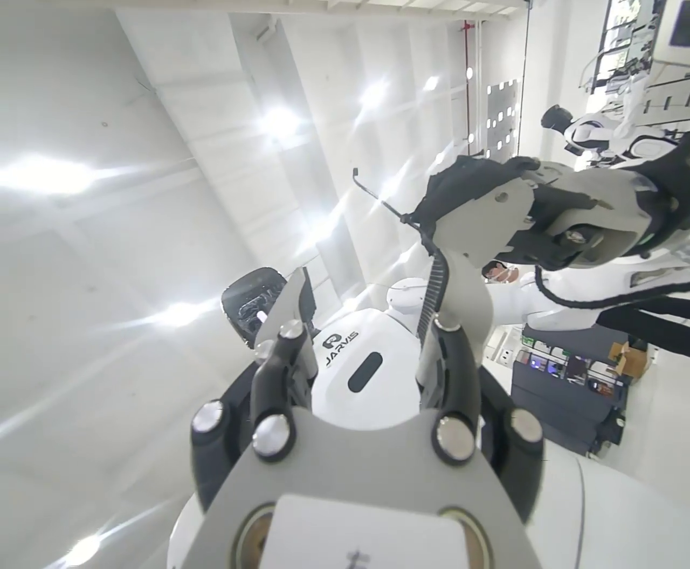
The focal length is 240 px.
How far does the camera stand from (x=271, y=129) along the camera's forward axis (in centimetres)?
439.5

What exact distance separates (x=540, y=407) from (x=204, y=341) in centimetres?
597.7

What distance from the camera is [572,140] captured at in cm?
213.1

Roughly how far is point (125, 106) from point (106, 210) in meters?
1.40

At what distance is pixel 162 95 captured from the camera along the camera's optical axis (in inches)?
133.82

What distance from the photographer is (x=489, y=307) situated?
8.9 centimetres

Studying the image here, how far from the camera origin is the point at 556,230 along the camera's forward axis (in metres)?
0.13

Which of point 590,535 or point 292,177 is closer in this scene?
point 590,535

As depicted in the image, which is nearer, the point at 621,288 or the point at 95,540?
the point at 621,288

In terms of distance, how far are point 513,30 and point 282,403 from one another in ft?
29.64

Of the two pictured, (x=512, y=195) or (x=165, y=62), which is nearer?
(x=512, y=195)

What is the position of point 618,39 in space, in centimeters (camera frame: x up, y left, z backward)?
(438.4, -488.0, -459.3)

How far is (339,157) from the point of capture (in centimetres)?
510.8

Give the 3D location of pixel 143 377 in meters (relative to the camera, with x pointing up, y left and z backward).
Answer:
(-1.524, 3.038, -3.289)

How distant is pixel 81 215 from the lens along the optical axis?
2.95 m

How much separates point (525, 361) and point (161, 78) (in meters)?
7.51

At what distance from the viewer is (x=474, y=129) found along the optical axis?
23.214ft

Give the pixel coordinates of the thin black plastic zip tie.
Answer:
[377, 198]
